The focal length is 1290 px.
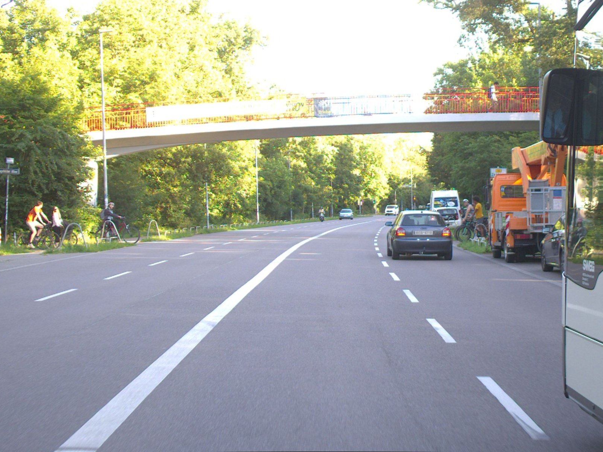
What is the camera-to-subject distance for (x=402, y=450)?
26.5 feet

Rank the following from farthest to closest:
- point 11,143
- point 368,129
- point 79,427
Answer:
point 368,129 > point 11,143 > point 79,427

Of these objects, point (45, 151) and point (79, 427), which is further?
point (45, 151)

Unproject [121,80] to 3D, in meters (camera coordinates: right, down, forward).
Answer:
(-10.24, -8.28, 73.78)

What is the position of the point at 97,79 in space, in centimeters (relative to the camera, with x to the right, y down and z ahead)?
(-1167, -830, 7379)

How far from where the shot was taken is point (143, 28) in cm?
7589

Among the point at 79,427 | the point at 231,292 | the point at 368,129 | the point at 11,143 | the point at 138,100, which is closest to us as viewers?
the point at 79,427

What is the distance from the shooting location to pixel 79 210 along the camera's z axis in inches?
2279

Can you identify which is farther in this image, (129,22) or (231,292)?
(129,22)

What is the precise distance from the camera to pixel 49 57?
2775 inches

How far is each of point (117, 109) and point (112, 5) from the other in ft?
24.7

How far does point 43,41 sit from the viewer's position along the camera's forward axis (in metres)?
77.4

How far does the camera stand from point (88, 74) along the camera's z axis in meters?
71.2

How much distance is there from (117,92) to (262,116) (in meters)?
11.1

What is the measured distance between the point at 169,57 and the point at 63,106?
58.5 feet

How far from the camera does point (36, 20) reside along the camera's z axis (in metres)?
79.2

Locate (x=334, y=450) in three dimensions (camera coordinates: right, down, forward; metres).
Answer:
(0.21, 1.39, 8.04)

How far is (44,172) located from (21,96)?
385 centimetres

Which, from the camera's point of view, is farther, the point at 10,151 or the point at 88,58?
the point at 88,58

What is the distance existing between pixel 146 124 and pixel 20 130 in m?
8.70

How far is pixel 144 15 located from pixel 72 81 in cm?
1843

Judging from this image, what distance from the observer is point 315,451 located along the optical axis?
8007 mm

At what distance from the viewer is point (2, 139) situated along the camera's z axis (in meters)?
58.6
